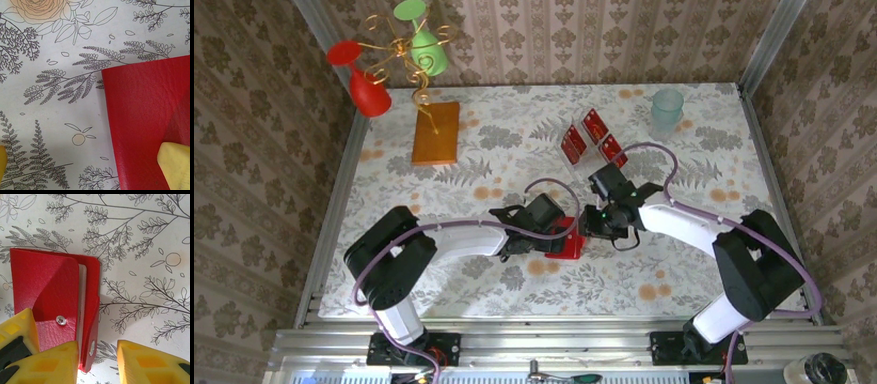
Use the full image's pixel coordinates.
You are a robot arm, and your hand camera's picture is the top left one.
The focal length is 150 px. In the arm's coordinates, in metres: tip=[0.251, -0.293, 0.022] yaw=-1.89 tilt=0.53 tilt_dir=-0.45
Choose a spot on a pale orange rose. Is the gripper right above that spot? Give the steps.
Pale orange rose: pixel (41, 10)
Going straight down, the gripper lands at: (81, 147)
Gap right in the picture ≈ -0.027 m
Gap up in the picture ≈ 0.094 m
Picture right, in the arm's axes = (cos(yaw), sin(yaw)) = (cos(-1.89), sin(-1.89)) = (-0.314, -0.949)
Picture up, in the arm's axes = (-sin(yaw), cos(yaw)) = (0.949, -0.314)
Move = gap right * picture right + gap up * picture up = -0.027 * (-0.314, -0.949) + 0.094 * (0.949, -0.314) = (0.098, -0.004) m
Target = tip + move = (0.251, -0.293) + (0.098, -0.004) = (0.349, -0.297) m
Length of the move = sqrt(0.098^2 + (-0.004)^2) = 0.098 m
Lined up (within 0.02 m)? 0.098 >= 0.02, so no
